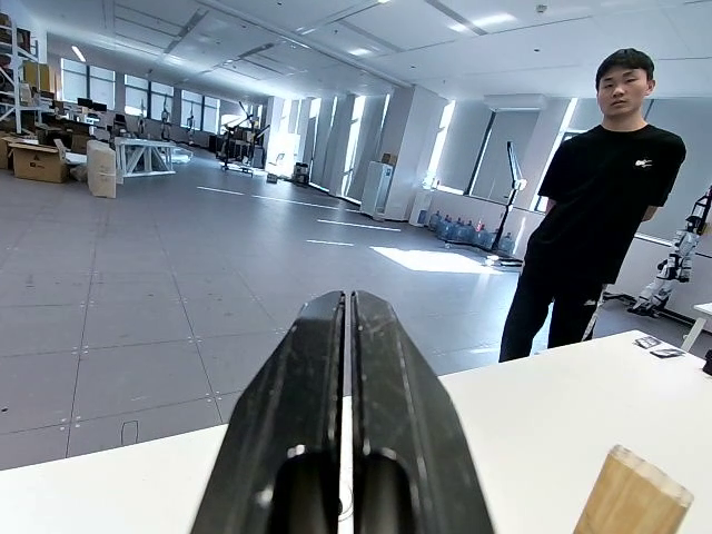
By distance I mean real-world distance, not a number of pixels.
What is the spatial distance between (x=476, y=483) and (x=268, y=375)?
1.55 inches

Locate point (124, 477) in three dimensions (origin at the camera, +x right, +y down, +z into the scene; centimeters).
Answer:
(-23.5, 19.7, 34.3)

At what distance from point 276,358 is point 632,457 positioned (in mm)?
217

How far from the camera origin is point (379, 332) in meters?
0.072

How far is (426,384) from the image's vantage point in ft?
0.206

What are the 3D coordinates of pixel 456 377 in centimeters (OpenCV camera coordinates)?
(19.9, 18.4, 66.1)

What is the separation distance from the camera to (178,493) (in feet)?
1.125

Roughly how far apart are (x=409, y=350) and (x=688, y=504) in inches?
7.69

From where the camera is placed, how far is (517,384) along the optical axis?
0.691 m

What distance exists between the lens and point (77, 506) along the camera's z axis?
1.010 ft

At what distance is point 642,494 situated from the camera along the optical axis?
0.166m

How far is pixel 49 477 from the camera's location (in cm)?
32.4

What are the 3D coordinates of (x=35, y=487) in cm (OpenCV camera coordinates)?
(-30.2, 19.3, 31.2)

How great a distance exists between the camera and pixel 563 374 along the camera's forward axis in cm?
77.9

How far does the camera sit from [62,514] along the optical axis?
299mm
